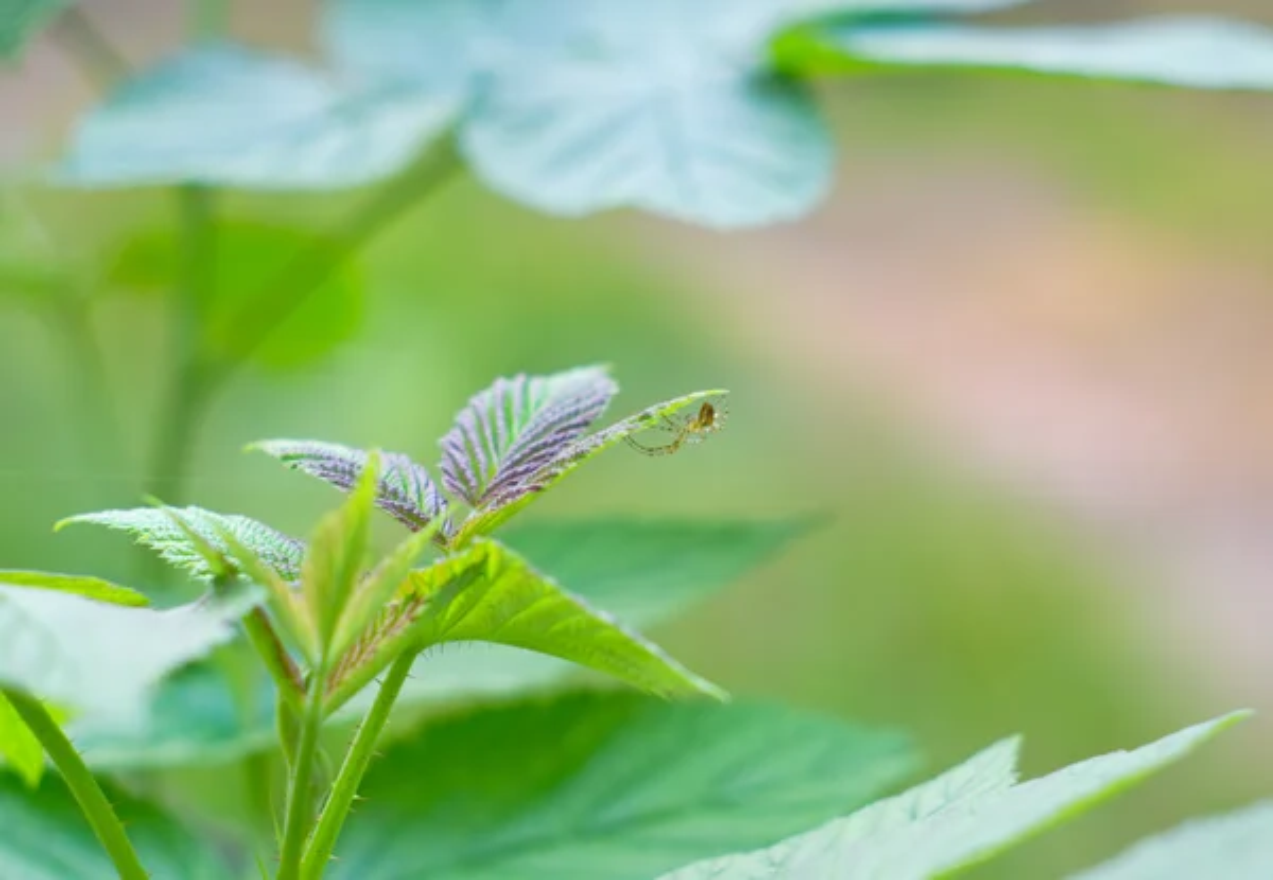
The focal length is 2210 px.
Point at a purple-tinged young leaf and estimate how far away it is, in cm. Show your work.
Location: (346, 469)
Edges: (253, 444), (444, 505)
Size in the image = sqrt((444 - 253)**2 + (505 - 444)**2) = 201 px
Real size ~ 2.1 cm
Depth = focal length * real size / size in the image = 2210 * 2.1 / 201 = 23.1 cm
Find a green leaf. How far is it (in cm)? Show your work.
Location: (247, 128)
Edges: (77, 132), (450, 119)
Size in the image = sqrt((450 - 77)**2 + (132 - 119)**2) = 373 px
Real size ~ 7.0 cm
Depth = focal length * real size / size in the image = 2210 * 7.0 / 373 = 41.5 cm
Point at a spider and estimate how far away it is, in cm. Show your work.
Location: (686, 427)
Edges: (637, 450), (726, 408)
Size in the image = sqrt((726 - 637)**2 + (450 - 408)**2) = 98 px
Real size ~ 1.3 cm
Depth = focal length * real size / size in the image = 2210 * 1.3 / 98 = 29.3 cm
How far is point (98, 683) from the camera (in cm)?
18.7
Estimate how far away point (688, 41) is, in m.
0.438
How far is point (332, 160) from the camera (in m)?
0.405
